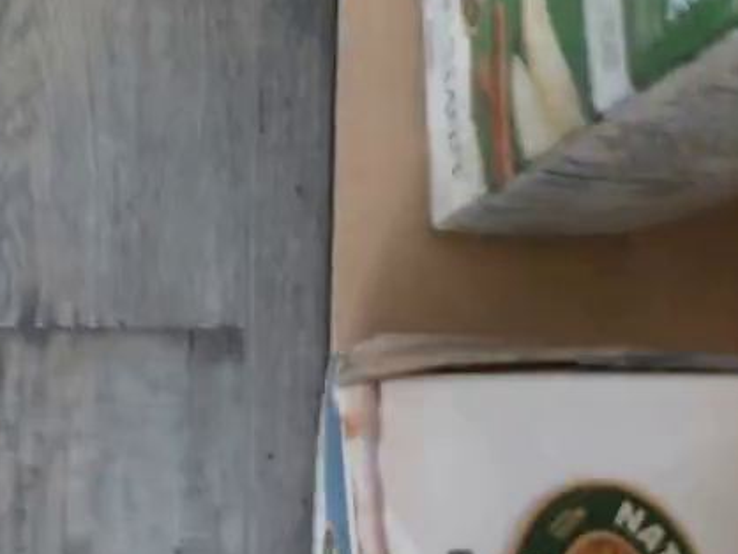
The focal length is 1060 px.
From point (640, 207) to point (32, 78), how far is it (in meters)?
0.25

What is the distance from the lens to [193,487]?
0.39 metres

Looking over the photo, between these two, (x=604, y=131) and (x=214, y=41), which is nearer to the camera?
(x=604, y=131)

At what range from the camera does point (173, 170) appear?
0.40 metres

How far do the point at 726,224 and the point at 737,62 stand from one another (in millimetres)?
205

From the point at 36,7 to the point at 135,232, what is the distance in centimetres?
9.5

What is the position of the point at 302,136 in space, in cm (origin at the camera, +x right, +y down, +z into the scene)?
(-2.6, -5.4, 41.0)

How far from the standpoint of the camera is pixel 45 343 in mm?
393

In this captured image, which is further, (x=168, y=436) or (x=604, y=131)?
(x=168, y=436)

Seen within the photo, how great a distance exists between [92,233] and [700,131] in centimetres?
27.0

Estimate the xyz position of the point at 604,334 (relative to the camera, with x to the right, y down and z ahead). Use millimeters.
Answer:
(73, 18, 330)

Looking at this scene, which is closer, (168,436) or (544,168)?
(544,168)

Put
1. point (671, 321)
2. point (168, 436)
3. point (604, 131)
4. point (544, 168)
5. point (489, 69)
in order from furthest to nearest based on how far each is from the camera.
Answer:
point (168, 436)
point (671, 321)
point (489, 69)
point (544, 168)
point (604, 131)

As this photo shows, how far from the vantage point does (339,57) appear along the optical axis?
0.33 m

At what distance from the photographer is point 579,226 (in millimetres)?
303

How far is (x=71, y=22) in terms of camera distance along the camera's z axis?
0.41m

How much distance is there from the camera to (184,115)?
40.7 cm

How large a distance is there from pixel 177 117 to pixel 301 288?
3.19 inches

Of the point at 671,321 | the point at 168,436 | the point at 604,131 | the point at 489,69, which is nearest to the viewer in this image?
the point at 604,131

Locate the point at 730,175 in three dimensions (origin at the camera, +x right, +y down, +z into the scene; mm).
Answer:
(73, -21, 217)

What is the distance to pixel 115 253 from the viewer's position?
39.9 centimetres

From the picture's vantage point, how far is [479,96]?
0.25 metres

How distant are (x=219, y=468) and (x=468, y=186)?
6.96 inches
